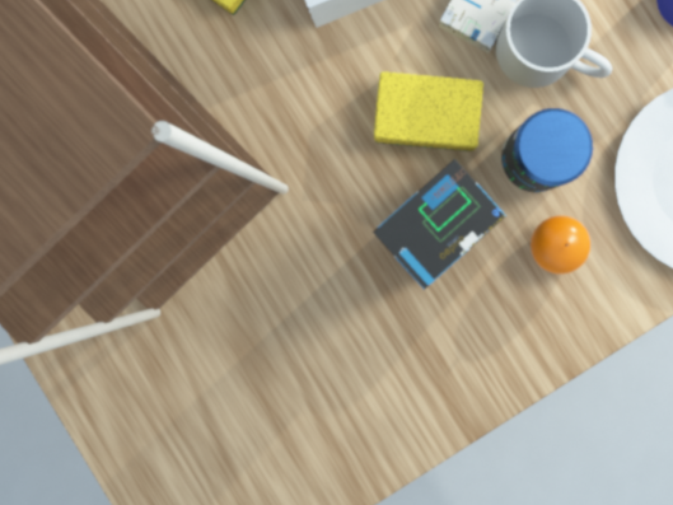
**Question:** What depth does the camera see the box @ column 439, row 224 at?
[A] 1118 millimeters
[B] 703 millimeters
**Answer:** B

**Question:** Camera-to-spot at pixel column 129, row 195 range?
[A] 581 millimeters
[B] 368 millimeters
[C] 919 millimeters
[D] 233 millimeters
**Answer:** A

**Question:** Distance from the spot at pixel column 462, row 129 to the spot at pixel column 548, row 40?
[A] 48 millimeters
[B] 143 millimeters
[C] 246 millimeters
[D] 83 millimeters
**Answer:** B

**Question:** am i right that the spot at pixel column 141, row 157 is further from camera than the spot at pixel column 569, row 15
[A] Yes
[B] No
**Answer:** B

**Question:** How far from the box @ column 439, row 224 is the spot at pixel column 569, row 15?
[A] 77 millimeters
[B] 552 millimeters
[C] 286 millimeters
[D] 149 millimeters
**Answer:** C

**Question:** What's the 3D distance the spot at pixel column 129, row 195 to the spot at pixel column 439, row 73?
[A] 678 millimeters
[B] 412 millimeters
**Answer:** B

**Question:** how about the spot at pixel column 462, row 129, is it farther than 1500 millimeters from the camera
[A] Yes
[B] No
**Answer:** B

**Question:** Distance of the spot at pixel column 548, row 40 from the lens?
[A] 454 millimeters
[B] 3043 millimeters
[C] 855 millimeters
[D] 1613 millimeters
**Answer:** C

